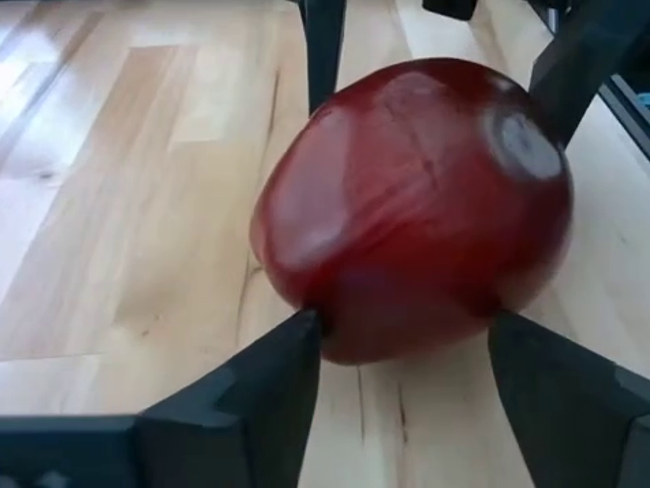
Please tell me the depth of the spot at pixel (606, 268) as seen from the camera. Use meters. Close to 0.160 m.
How far back from the lens is the spot at pixel (264, 66), in meters? The depth is 0.274 m.
In terms of depth, which comes first from the camera: the spot at pixel (71, 274) or the spot at pixel (101, 155)? It's the spot at pixel (71, 274).
How far is the spot at pixel (213, 291) from where the picture was taken, in meters? About 0.168 m from the camera.
Tell me the distance from the viewpoint to the spot at pixel (0, 371). Use meters. 0.154 m or so.
Roughly how far is the spot at pixel (96, 298) from the spot at pixel (606, 268) in the actual scene, in meters? Estimated: 0.193 m.
